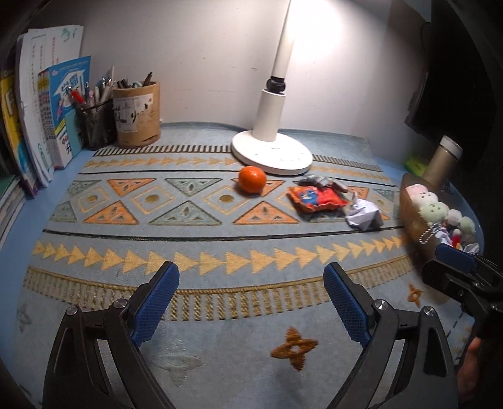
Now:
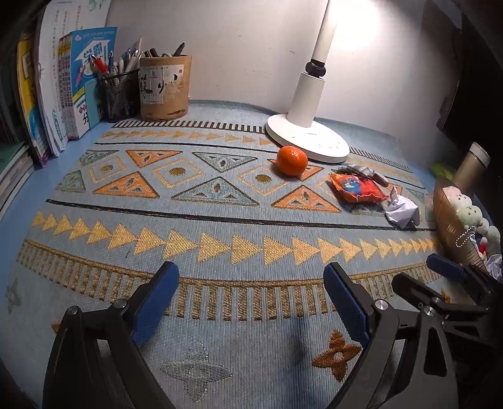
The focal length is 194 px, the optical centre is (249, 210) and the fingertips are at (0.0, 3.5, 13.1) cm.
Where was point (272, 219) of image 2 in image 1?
[233, 235]
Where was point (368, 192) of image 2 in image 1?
[326, 201]
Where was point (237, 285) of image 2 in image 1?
[204, 292]
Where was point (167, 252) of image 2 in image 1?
[149, 269]
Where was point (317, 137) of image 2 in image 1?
[280, 152]
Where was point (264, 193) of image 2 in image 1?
[226, 213]
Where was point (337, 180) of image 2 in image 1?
[295, 193]
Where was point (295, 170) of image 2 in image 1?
[254, 188]
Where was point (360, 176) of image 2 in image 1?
[318, 187]
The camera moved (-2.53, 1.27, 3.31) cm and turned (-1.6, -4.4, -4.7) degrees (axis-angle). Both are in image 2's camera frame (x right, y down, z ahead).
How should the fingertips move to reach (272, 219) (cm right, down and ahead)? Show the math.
In image 1: (233, 235)
Lens distortion: small
Without the rotation = (233, 235) rotated by (1.6, 4.4, 4.7) degrees = (246, 229)
Disparity in x = 246 - 272 = -26 px
Pixels from centre = 246 - 249 = -3 px
Depth = (focal length * move right - pixels from centre * move ahead) / disparity = (194 * (-2.53) - (-3) * 3.31) / (-26) = (-490.82 - (-9.93)) / (-26) = -480.89 / (-26) = 18.5 cm
Right of the camera = (x - centre x) * depth / focal length = (272 - 249) * 18.5 / 194 = 2.2 cm
Down from the camera = (y - centre y) * depth / focal length = (219 - 210) * 18.5 / 194 = 0.9 cm
Offset = (right, down, depth) - fingertips = (2.2, 0.9, 18.5) - (0.0, 3.5, 13.1) = (2.2, -2.6, 5.4) cm
Between the fingers? no
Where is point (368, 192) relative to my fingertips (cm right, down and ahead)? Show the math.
In image 1: (326, 201)
Lens distortion: too large to triangulate
Estimated depth: about 21.5 cm
Right of the camera: about 15.4 cm
Down from the camera: about -2.3 cm
Offset = (right, down, depth) - fingertips = (15.4, -2.3, 21.5) - (0.0, 3.5, 13.1) = (15.4, -5.8, 8.4) cm
Between the fingers? no
